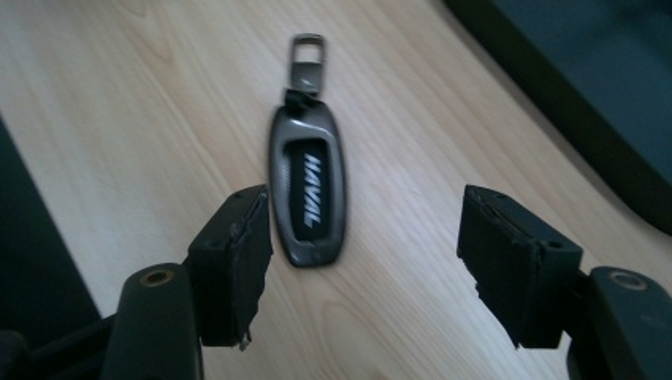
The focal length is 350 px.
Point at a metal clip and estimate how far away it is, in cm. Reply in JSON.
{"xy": [305, 70], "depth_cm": 20.7}
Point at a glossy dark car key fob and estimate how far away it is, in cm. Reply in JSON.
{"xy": [306, 154], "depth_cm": 18.6}
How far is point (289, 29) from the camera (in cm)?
21.8
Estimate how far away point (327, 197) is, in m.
0.182
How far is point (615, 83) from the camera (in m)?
0.209
